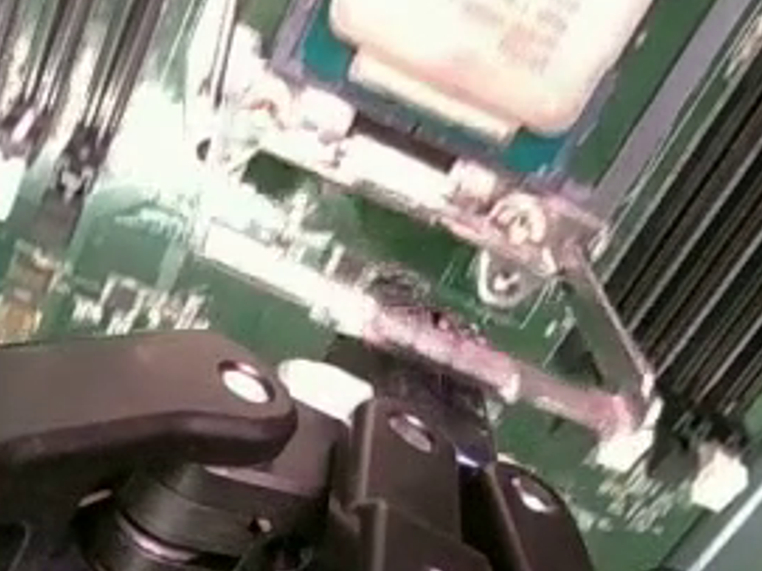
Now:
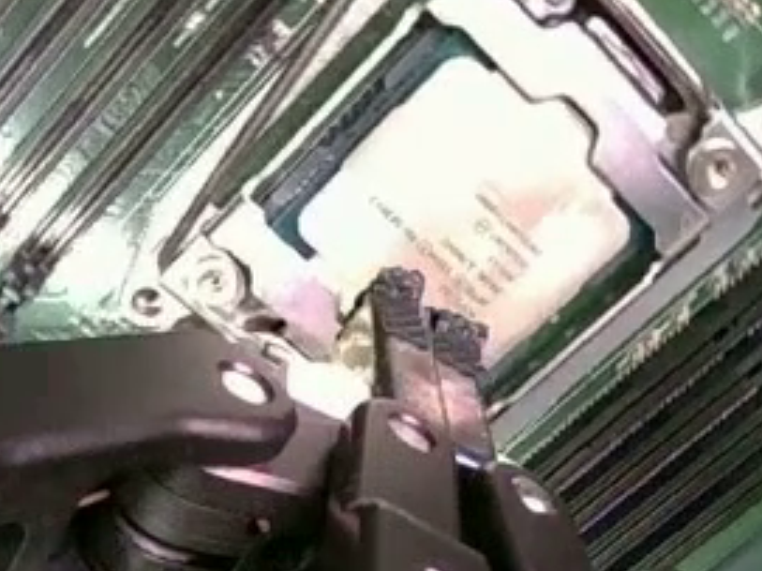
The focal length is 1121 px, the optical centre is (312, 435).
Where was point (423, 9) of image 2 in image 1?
out of view
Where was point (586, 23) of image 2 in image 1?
out of view
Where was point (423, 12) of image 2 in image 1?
out of view
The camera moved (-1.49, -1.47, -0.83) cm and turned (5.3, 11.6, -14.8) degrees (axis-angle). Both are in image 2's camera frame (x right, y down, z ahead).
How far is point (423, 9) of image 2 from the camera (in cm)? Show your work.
Match in image 1: out of view, so can't triangulate
Depth ≈ 16.6 cm
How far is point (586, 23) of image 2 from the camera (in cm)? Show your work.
Match in image 1: out of view, so can't triangulate
Depth ≈ 16.8 cm
